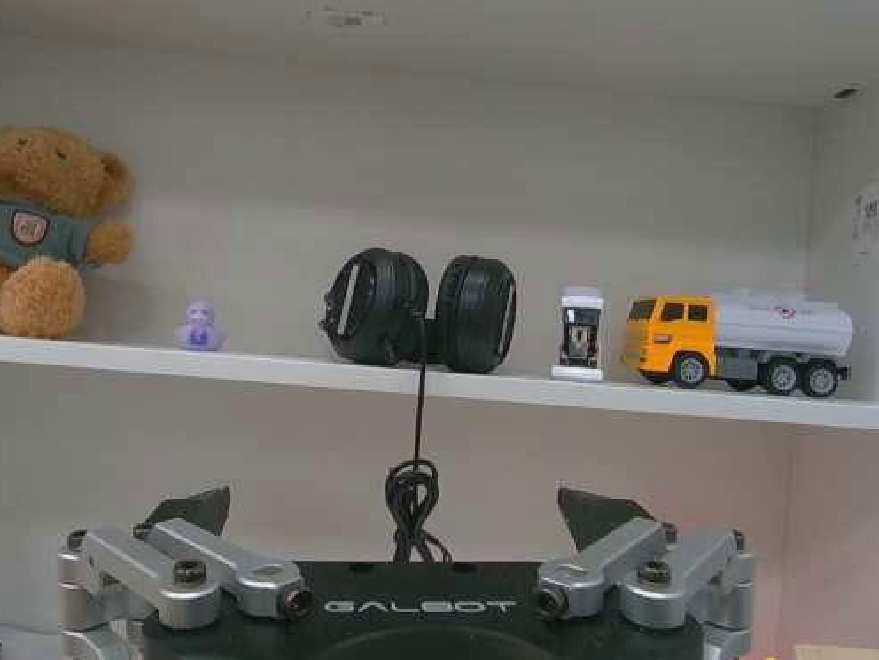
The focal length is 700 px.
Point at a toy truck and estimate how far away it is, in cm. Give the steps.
Location: (738, 343)
Edges: (626, 333), (849, 349)
Apparent size = √((849 - 626)² + (349 - 333)²) = 224 px
True size ≈ 20.2 cm
Depth = focal length · true size / apparent size = 700 · 20.2 / 224 = 63.1 cm
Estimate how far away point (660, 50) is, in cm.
66.9
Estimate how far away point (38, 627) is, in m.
0.758
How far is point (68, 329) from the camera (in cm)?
57.8
